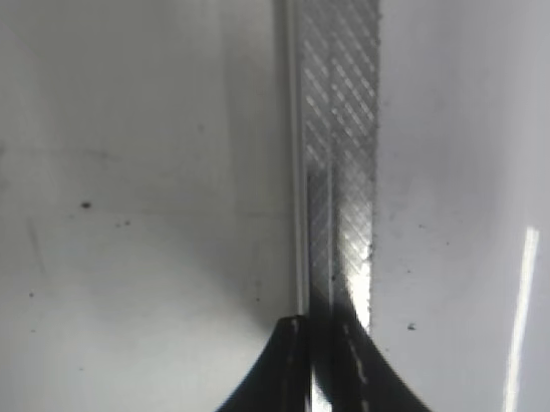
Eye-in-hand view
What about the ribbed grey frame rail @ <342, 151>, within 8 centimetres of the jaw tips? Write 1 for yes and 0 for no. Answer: 1
